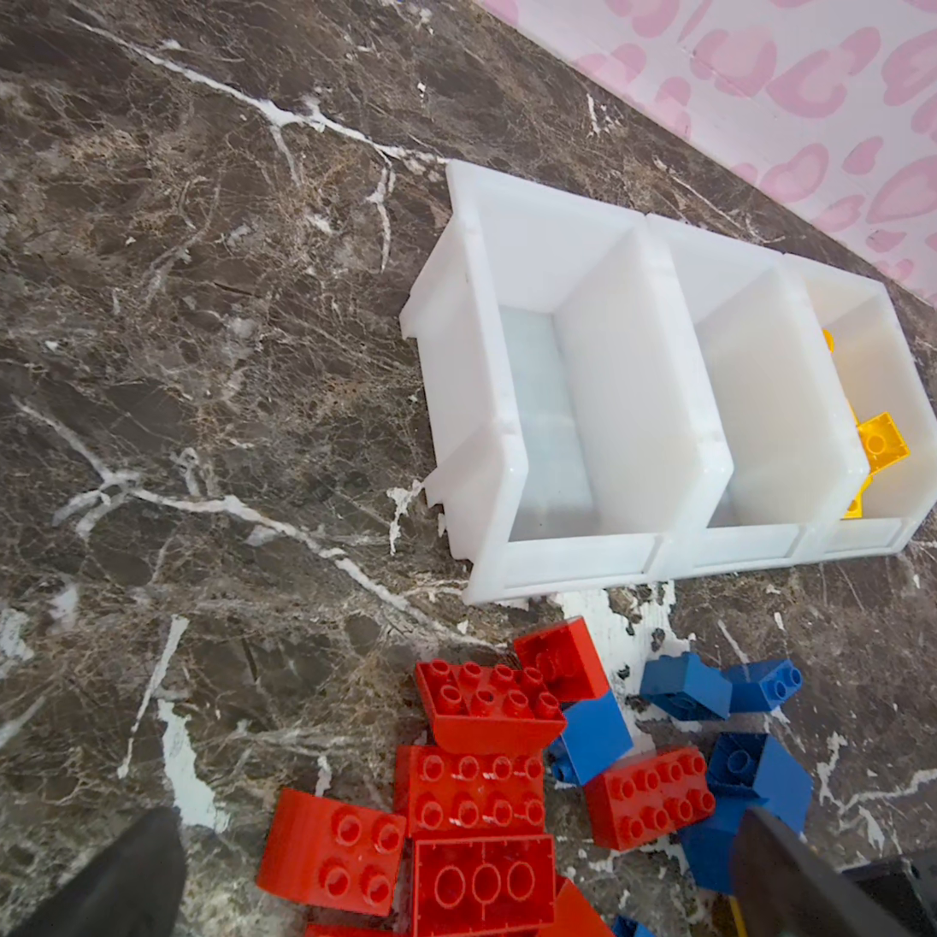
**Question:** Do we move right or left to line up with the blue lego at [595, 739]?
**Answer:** Right.

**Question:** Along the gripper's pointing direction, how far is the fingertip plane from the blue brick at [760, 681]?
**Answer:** Approximately 17.2 cm.

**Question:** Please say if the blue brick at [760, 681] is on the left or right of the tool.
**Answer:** Right.

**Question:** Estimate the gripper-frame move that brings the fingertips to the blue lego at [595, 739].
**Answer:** 6.8 cm right, 12.8 cm down, 13.8 cm forward.

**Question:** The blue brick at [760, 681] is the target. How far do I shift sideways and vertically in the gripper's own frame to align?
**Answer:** 16.3 cm right, 12.6 cm down.

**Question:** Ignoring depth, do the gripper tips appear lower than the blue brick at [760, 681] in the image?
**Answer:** Yes.

